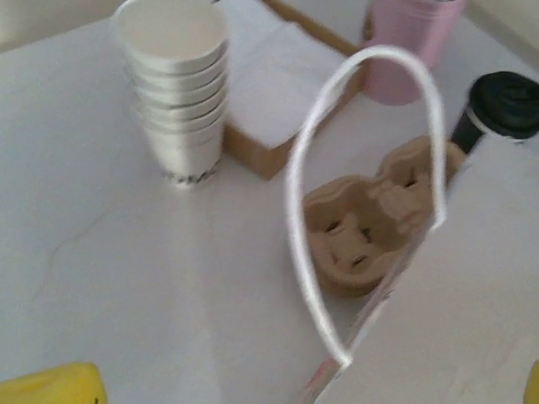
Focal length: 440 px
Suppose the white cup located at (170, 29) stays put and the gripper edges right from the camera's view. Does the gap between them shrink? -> no
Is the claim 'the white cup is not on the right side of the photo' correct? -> yes
